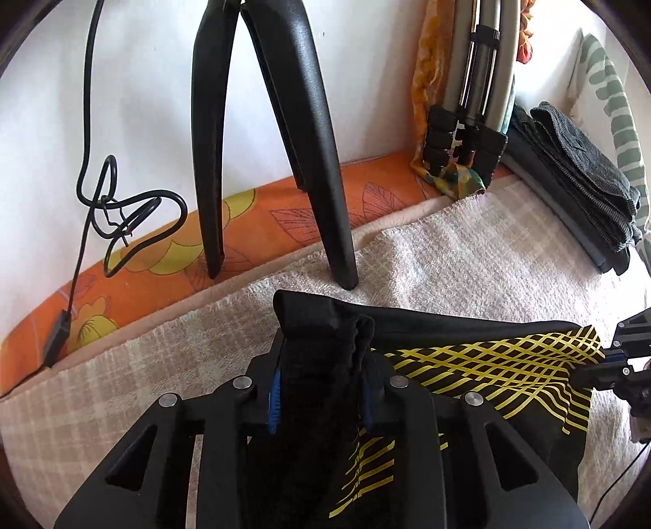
What's the distance to the spot at column 180, row 304 from the camera position? I need it in inches.
Answer: 5.7
What's the distance to the spot at column 132, row 206 from the camera position? I need it in inches.
Answer: 6.0
What's the distance to the spot at column 355, row 141 from the camera position? I need it in inches.
Answer: 8.5
What's the distance to the spot at column 488, row 176 from the camera position? I need it in inches.
Answer: 7.1
What's the distance to the spot at column 191, row 262 from the camera position? I need it in inches.
Answer: 6.5
What's the distance to the spot at column 456, row 195 from the camera position? I need it in inches.
Answer: 7.7
